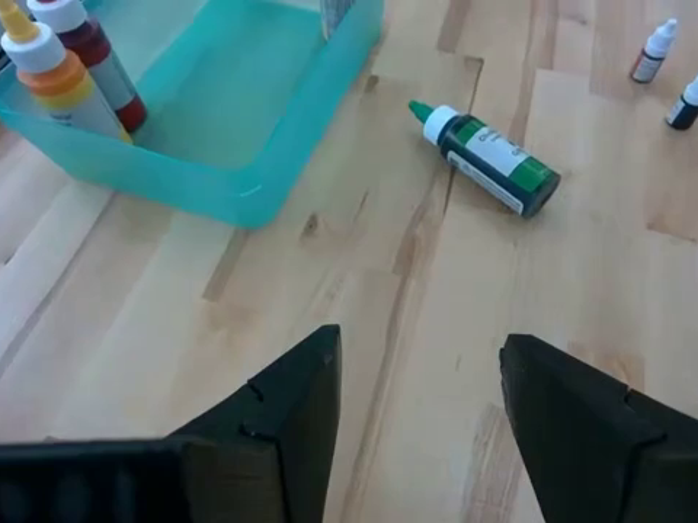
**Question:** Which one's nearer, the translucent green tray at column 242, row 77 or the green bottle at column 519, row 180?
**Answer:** The nearer one is the green bottle.

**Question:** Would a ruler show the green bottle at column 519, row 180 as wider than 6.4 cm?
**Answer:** No

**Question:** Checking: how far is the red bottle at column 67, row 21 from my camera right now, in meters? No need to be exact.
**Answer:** That's 0.28 m.

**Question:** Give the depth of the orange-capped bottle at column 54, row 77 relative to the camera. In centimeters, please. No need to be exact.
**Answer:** 27 cm.

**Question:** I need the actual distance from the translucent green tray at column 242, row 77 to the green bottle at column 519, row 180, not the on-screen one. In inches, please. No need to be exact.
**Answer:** 10 in

